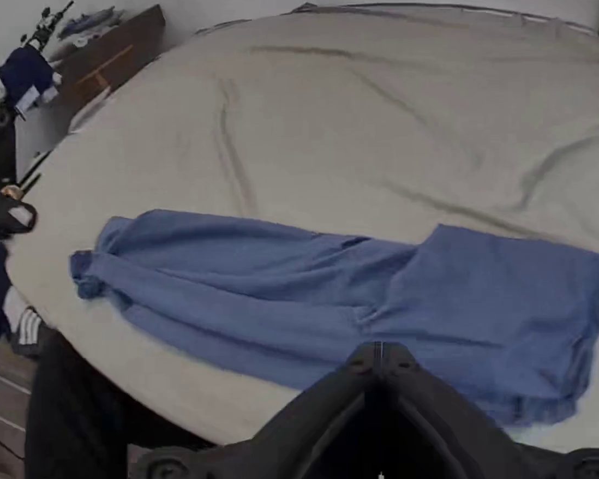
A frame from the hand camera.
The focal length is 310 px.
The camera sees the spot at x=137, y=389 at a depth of 29 cm.
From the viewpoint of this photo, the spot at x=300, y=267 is 32 cm away.
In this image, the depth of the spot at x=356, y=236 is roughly 33 cm.
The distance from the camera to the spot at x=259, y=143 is 51 cm.
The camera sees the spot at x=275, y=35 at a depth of 96 cm.
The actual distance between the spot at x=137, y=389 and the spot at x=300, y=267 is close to 23 cm.
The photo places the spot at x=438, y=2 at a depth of 96 cm.
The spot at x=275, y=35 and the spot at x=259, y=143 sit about 72 cm from each other.
